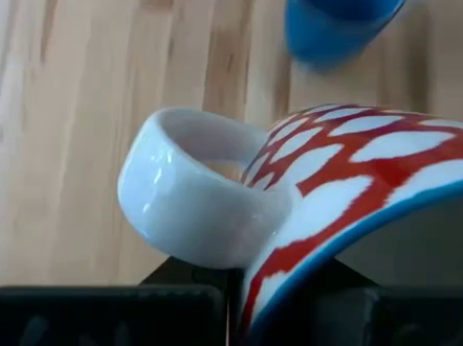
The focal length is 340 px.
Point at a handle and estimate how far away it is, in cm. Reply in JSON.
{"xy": [202, 216], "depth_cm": 7.2}
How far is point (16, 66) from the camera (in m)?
0.370
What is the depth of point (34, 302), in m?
0.034
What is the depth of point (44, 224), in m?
0.339
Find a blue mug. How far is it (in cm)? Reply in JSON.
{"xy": [345, 2], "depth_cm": 31.5}
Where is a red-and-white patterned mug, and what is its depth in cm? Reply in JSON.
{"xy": [353, 167], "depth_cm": 7.0}
